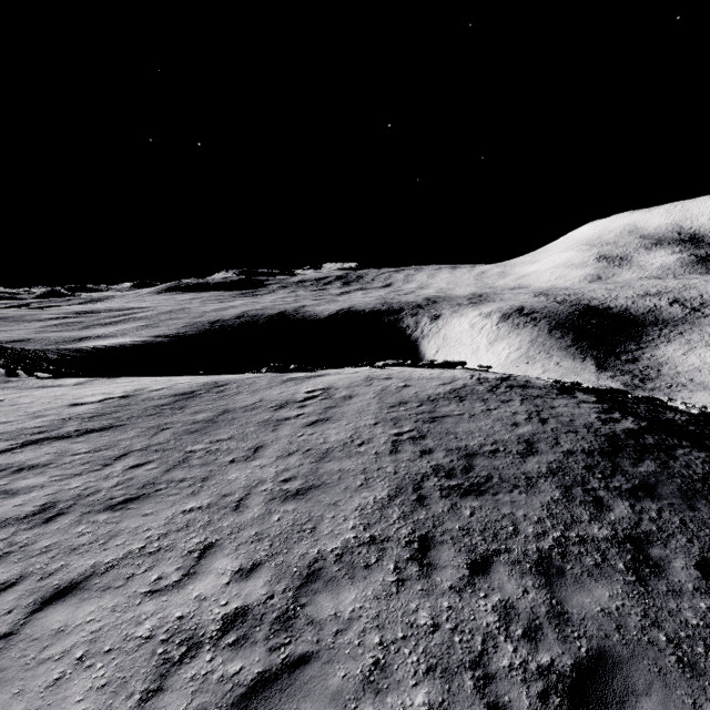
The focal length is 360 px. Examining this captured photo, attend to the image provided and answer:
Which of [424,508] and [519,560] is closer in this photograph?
[519,560]

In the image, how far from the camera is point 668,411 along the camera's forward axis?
1717 cm

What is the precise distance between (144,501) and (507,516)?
27.0 ft

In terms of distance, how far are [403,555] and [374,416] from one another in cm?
649

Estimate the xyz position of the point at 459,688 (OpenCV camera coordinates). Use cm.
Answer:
(130, 413, 439)

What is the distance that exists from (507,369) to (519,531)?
61791 millimetres

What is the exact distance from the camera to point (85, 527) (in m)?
7.54

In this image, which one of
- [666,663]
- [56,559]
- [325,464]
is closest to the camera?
[666,663]

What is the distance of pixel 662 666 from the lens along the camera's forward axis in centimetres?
473

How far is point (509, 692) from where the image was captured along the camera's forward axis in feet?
14.3

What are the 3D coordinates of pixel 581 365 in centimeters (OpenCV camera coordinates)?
(3669, 170, 5741)

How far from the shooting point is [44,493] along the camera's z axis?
8.93 meters

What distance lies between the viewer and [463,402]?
47.2 feet

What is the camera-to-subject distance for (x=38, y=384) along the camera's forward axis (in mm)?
20531

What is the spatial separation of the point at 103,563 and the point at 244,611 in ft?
10.3

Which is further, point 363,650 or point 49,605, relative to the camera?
point 49,605

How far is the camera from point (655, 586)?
5.96 metres

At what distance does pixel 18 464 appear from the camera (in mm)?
10539

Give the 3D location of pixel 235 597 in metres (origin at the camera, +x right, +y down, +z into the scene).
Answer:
(-1.91, 3.89, 5.70)

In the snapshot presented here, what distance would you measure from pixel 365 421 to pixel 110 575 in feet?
26.0

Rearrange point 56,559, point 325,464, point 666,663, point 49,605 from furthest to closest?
point 325,464
point 56,559
point 49,605
point 666,663

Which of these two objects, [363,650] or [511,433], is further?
[511,433]

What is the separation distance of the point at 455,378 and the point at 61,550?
15.5 metres
